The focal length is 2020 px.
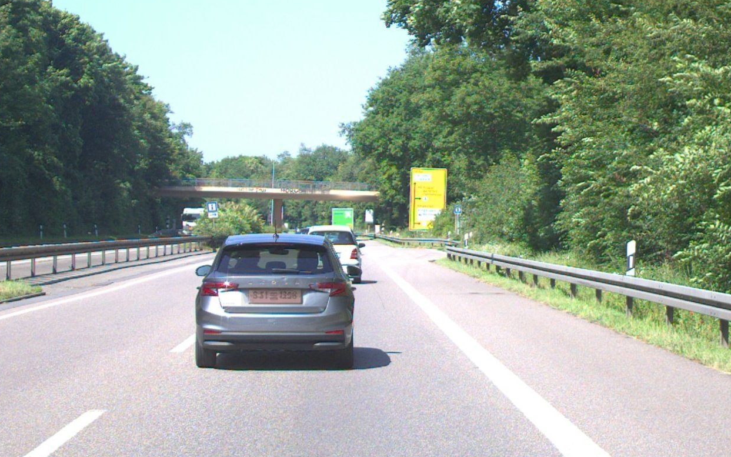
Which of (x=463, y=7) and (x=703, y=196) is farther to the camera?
(x=463, y=7)

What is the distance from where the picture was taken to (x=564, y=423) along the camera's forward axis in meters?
15.6

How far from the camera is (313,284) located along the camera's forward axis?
20122 mm

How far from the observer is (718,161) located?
27.7 meters

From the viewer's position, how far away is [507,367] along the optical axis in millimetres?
21631

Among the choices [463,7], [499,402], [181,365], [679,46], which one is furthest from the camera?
[463,7]

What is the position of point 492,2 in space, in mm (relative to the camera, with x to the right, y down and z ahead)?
(3214, -5694, 51061)

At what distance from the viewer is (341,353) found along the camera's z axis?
2017 centimetres

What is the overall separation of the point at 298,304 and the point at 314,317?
10.4 inches

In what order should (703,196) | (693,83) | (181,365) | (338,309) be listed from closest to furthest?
(338,309)
(181,365)
(703,196)
(693,83)

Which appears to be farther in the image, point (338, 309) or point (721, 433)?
point (338, 309)

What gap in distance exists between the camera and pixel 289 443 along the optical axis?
1419 centimetres

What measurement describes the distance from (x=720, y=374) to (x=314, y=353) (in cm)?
412

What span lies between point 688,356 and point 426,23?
3284 centimetres

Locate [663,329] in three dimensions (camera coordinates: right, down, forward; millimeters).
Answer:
(4081, 1378, 27545)

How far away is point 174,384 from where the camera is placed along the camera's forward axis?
19.0 meters

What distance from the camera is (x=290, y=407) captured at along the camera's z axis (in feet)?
55.3

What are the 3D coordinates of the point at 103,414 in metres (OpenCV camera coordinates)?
(-2.09, 1.48, 16.07)

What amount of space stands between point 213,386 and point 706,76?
1369cm

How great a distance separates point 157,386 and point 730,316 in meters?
11.1

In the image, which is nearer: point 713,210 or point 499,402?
point 499,402

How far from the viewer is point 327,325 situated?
65.8 ft

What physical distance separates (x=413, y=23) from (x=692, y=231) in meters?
21.7
